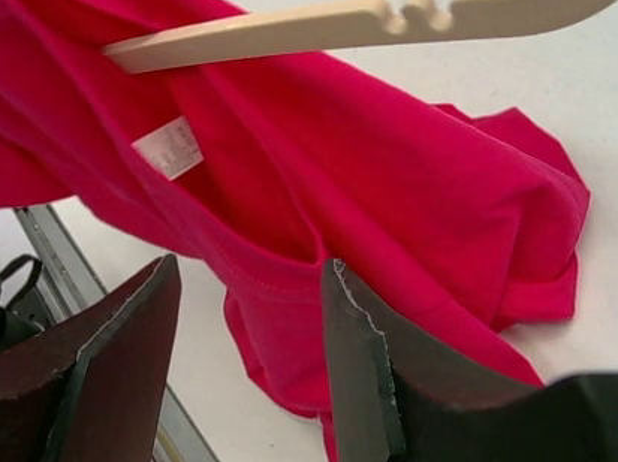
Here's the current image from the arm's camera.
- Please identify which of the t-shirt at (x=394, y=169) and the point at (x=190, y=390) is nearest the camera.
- The t-shirt at (x=394, y=169)
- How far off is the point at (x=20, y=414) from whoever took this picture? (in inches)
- 2.2 in
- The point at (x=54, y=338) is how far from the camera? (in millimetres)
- 91 mm
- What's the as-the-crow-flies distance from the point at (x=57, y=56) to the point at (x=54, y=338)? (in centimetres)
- 17.1 cm
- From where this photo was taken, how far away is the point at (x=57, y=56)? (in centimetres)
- 22.6 cm
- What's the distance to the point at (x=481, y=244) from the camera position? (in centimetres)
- 31.7 cm
